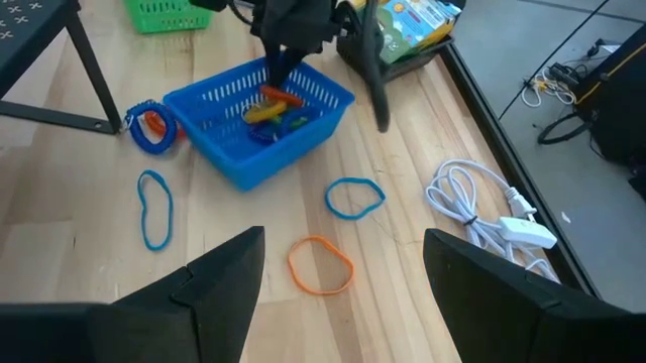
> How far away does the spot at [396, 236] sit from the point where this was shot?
It's 34.1 centimetres away.
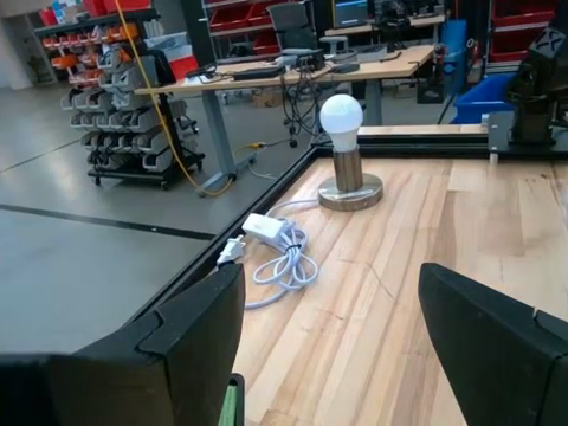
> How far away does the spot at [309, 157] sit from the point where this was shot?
It's 72.3 centimetres away.
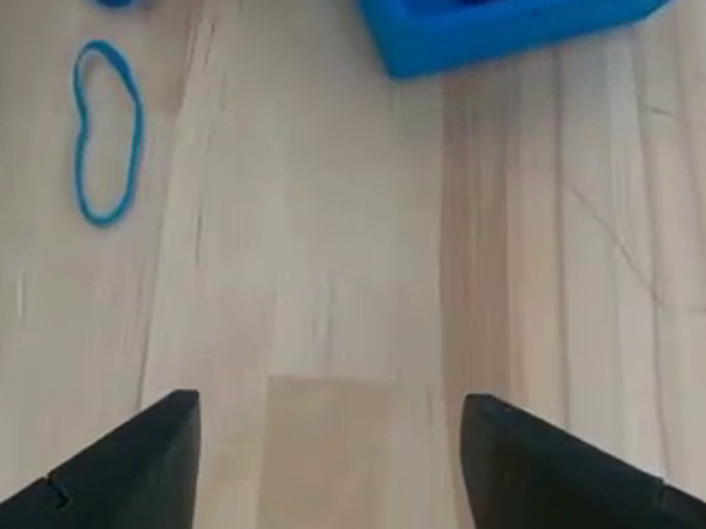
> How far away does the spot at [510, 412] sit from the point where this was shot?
It's 9.8 centimetres away.
